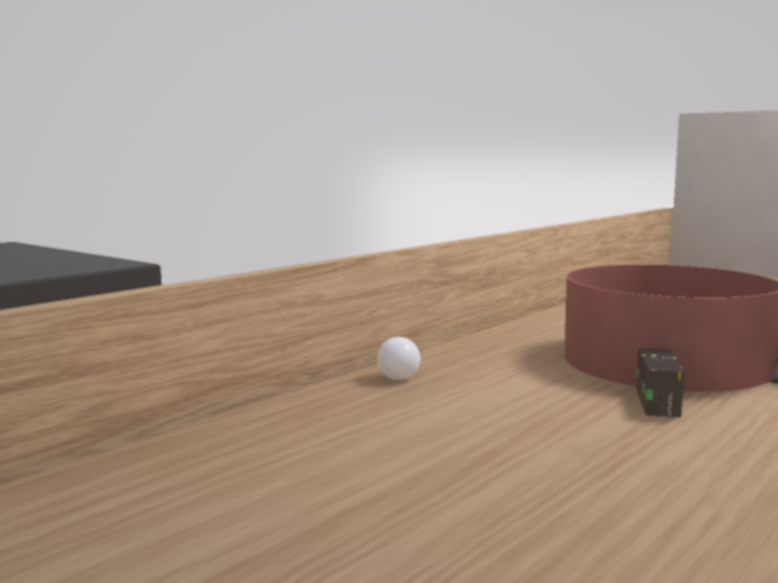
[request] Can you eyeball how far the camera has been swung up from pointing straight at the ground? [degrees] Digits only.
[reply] 80
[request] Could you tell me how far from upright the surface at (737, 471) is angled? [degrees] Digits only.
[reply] 90
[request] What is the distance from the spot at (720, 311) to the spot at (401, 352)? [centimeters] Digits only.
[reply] 34.3
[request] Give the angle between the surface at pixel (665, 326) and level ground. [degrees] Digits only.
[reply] 90
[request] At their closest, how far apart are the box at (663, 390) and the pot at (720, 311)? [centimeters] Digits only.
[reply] 0.5
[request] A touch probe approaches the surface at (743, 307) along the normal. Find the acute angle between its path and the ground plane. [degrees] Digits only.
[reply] 0
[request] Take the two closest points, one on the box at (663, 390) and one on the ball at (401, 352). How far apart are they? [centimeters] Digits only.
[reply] 23.8
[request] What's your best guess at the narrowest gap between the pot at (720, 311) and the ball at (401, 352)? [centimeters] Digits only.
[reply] 19.2
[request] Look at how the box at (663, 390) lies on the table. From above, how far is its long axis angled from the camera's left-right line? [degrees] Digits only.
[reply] 78
